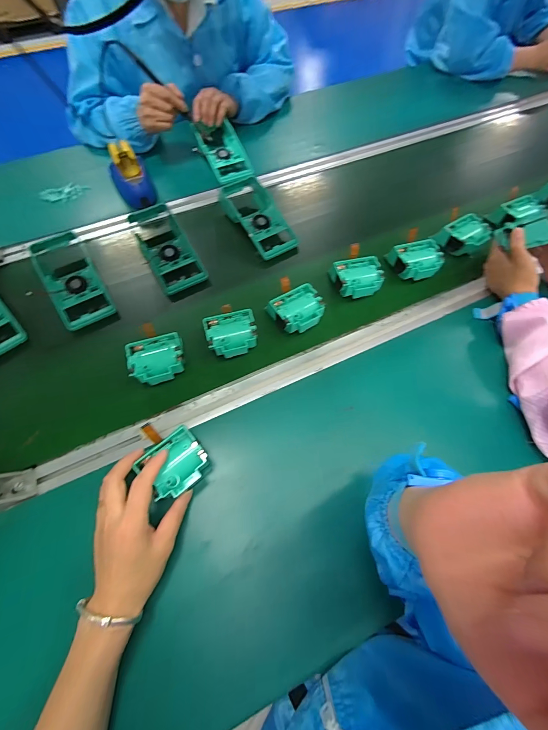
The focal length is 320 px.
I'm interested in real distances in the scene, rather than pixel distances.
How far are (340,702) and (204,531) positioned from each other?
20.5 cm

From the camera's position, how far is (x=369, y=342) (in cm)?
51.1

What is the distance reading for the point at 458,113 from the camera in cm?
101.3

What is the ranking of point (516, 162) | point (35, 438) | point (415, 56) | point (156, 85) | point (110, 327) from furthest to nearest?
point (516, 162) > point (415, 56) > point (156, 85) > point (110, 327) > point (35, 438)

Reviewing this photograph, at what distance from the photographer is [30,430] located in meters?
0.45

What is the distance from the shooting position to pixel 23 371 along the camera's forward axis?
0.47 meters

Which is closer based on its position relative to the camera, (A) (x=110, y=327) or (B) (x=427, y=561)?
(B) (x=427, y=561)

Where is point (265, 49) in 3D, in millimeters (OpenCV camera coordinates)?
(-23, -800, 805)

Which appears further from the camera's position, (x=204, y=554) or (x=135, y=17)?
(x=135, y=17)

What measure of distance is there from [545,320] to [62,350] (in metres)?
0.71

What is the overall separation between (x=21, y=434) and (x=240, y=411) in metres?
0.30

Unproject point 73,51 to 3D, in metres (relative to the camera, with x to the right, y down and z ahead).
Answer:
(-0.447, -0.697, 0.707)

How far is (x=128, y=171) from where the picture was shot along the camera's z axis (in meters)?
0.64

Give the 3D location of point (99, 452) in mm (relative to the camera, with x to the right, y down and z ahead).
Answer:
(-240, 121, 436)

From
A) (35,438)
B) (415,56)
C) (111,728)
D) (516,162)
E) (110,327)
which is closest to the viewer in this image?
(111,728)

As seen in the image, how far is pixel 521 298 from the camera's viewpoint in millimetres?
482

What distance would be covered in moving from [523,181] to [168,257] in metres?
1.68

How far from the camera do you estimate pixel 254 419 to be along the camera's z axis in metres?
0.45

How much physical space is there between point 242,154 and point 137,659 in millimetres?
871

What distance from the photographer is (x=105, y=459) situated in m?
0.44

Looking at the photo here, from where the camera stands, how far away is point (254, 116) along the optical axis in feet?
2.61

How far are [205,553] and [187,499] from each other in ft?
0.22

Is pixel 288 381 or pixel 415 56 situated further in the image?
pixel 415 56
